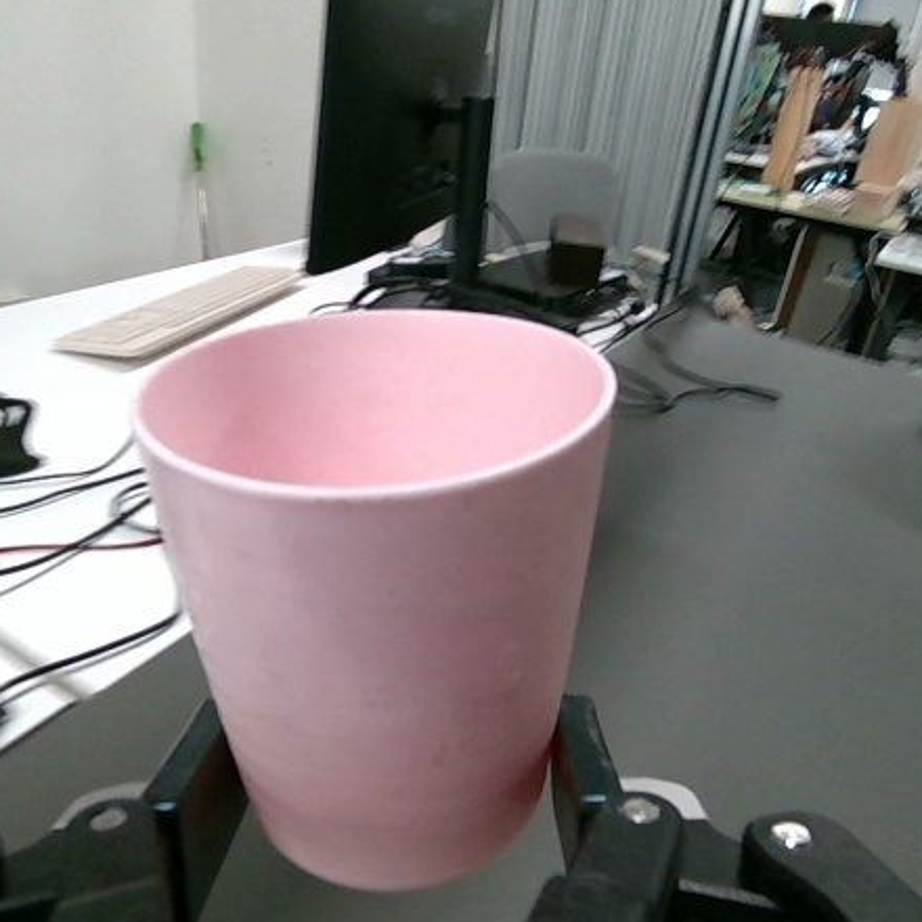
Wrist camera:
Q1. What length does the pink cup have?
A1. roughly 9.7 cm

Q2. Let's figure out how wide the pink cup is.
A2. roughly 5.8 cm

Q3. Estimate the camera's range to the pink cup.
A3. roughly 9.1 cm

